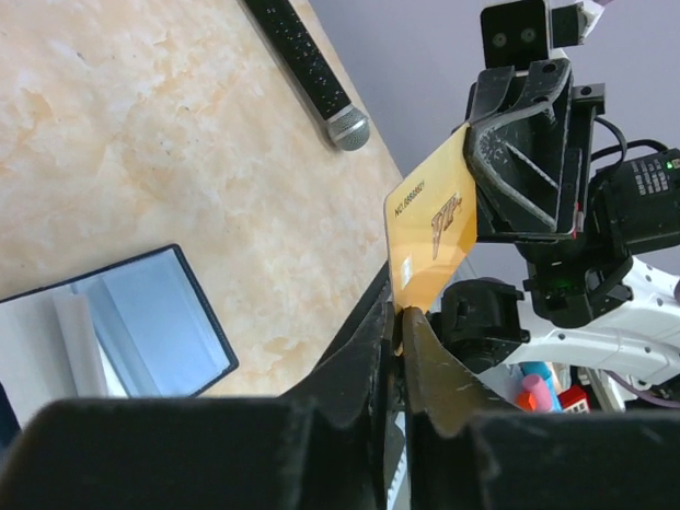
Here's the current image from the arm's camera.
[INFO] real distance the surface at (413,113) to the surface at (3,426): 62.1 cm
[INFO] estimated depth of the surface at (112,261): 32.6 cm
[INFO] lens-to-surface at (96,59) distance: 36.4 cm
[INFO] camera proximity the surface at (360,451) vs the surface at (506,60): The surface at (360,451)
